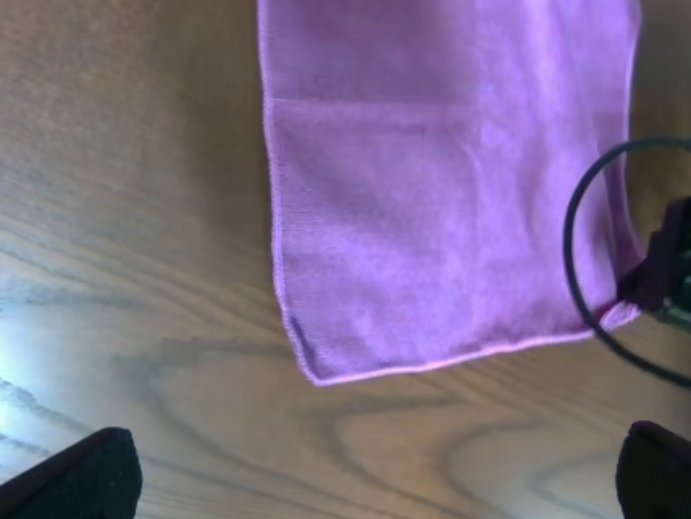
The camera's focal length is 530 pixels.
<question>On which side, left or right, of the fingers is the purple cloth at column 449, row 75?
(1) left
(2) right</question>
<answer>(2)</answer>
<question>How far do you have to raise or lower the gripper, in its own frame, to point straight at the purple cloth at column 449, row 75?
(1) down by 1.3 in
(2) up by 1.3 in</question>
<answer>(2)</answer>
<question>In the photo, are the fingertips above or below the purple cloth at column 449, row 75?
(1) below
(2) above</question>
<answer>(1)</answer>
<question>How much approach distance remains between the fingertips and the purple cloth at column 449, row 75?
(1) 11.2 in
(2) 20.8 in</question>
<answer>(1)</answer>
